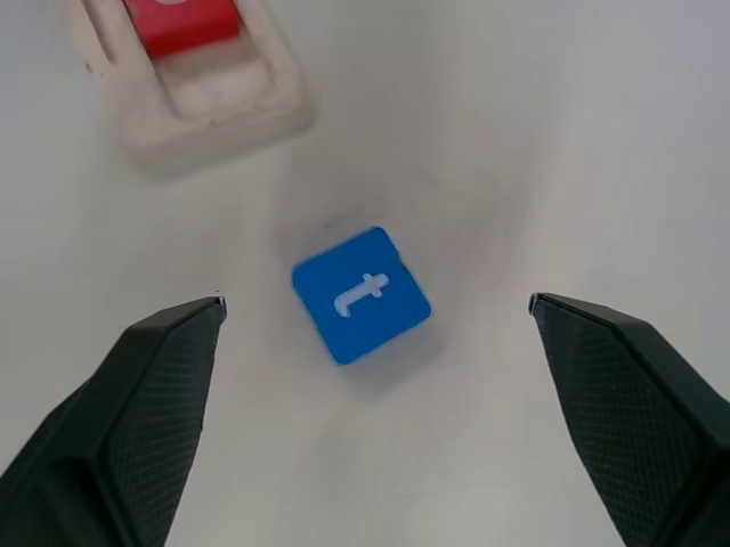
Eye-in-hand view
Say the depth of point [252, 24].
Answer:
17.3 centimeters
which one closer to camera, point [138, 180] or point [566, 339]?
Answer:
Point [566, 339]
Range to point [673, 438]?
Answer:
6.0 centimeters
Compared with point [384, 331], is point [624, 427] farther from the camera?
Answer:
No
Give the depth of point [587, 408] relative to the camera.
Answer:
8.0 centimeters
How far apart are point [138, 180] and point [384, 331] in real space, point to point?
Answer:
10.0 centimeters
